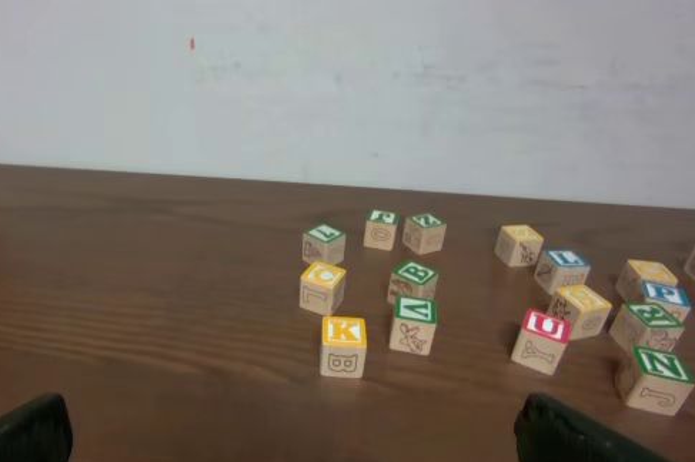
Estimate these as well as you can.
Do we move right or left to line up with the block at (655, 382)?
Right
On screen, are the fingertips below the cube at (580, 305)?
Yes
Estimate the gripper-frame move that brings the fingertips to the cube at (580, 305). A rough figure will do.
Right: 223 millimetres, then down: 117 millimetres, then forward: 231 millimetres
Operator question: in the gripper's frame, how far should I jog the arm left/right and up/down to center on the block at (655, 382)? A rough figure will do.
Right: 233 millimetres, then down: 129 millimetres
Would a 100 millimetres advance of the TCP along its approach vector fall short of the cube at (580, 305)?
Yes
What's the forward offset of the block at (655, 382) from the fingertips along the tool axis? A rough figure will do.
157 millimetres
